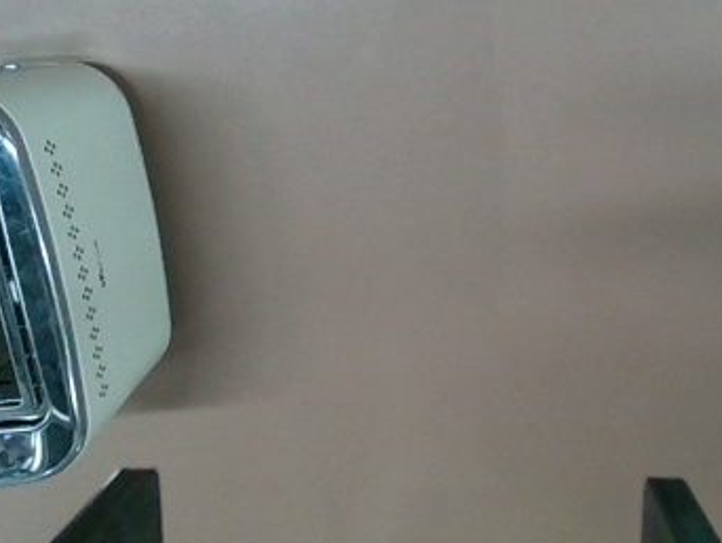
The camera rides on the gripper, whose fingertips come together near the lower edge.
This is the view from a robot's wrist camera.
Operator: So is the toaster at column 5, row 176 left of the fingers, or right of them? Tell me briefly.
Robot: Left, I think.
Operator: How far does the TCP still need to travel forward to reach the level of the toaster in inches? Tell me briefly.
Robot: About 11.6 inches, forward only.
